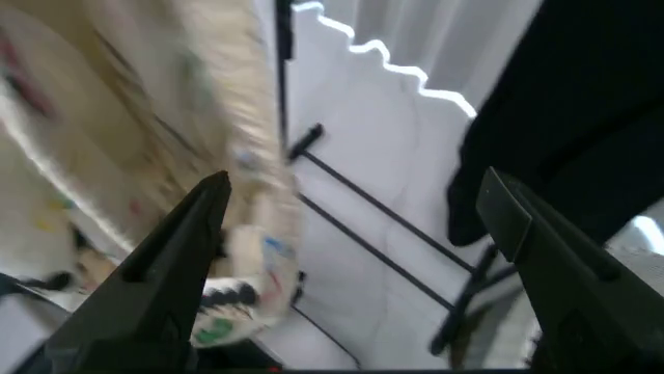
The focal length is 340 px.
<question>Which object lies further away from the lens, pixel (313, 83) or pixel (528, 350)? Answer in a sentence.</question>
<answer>Of the two, pixel (313, 83) and pixel (528, 350), the farther is pixel (313, 83).</answer>
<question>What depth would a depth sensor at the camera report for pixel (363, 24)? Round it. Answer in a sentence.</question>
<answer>The distance from the camera to pixel (363, 24) is 120 centimeters.</answer>
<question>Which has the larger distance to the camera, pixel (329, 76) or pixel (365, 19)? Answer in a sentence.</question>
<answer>As for pixel (329, 76) and pixel (365, 19), the farther away is pixel (329, 76).</answer>
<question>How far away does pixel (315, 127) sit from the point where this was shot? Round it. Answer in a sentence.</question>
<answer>From the viewpoint of this photo, pixel (315, 127) is 120 centimeters away.</answer>
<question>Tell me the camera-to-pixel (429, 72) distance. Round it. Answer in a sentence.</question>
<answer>Looking through the camera, pixel (429, 72) is about 112 centimeters away.</answer>
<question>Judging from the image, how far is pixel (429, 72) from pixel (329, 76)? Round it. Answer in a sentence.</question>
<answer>The real-world distance between pixel (429, 72) and pixel (329, 76) is approximately 42 centimeters.</answer>
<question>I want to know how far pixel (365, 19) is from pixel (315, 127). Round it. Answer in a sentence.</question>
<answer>The distance separating pixel (365, 19) and pixel (315, 127) is roughly 42 centimeters.</answer>
